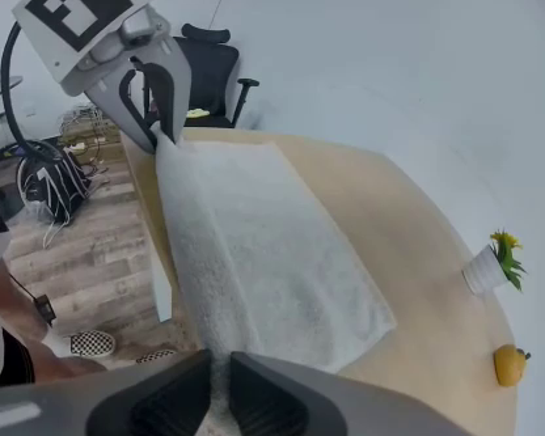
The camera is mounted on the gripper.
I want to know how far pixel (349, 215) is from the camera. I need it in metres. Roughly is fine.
roughly 0.29 metres
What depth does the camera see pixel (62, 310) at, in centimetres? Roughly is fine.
roughly 46 centimetres
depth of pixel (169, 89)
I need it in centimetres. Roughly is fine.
roughly 17 centimetres
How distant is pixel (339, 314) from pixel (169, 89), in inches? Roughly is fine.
roughly 11 inches
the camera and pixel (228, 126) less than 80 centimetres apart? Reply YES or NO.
NO
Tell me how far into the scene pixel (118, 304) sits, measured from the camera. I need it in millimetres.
roughly 608 millimetres
